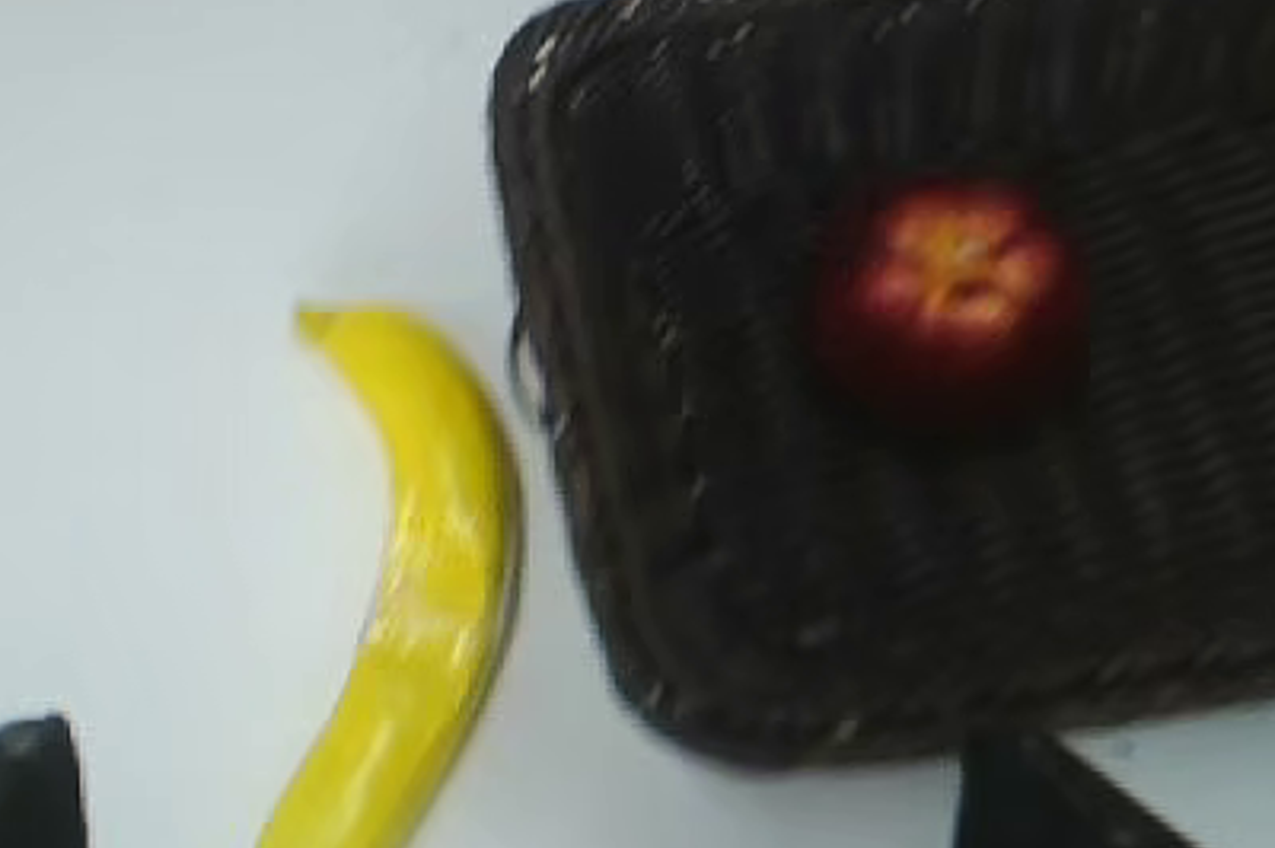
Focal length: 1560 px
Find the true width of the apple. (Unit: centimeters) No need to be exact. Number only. 8
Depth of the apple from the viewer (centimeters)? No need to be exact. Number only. 45
